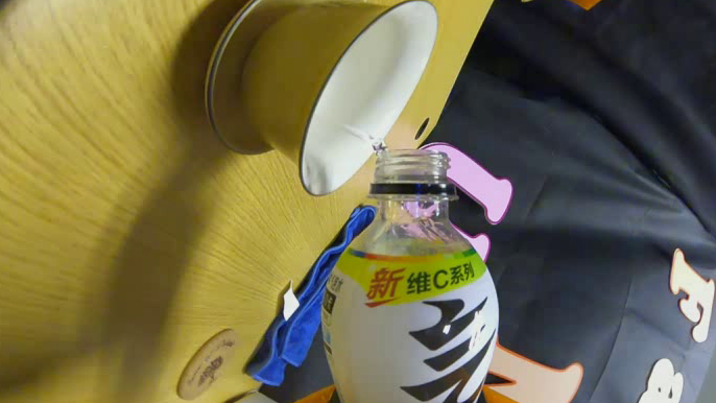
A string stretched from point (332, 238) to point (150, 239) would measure 15.0 in.
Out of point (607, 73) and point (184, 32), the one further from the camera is point (607, 73).
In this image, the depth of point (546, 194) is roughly 30.0 in.
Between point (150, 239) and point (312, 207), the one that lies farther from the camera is point (312, 207).
